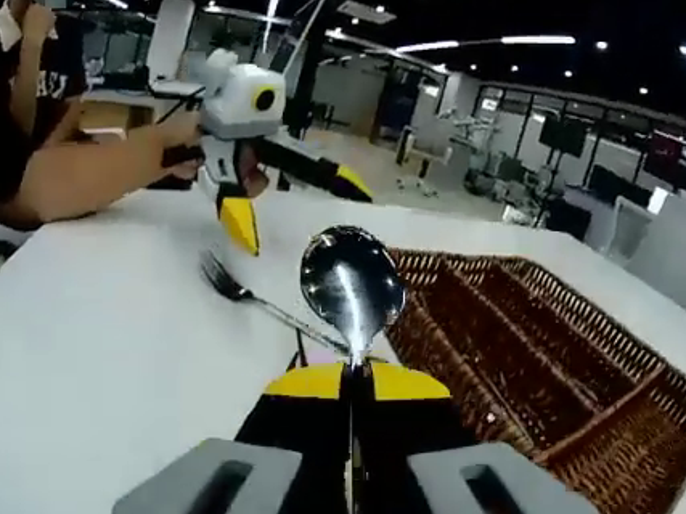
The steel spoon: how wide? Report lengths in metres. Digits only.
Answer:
0.039
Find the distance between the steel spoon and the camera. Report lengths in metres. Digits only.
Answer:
0.136
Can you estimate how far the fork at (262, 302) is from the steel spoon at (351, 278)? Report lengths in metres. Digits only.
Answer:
0.181
